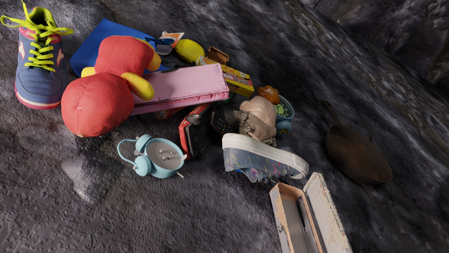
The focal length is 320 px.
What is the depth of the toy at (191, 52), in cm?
93.7
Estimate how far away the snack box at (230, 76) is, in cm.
81.9
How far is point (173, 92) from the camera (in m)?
0.622
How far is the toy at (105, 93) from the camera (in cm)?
57.1
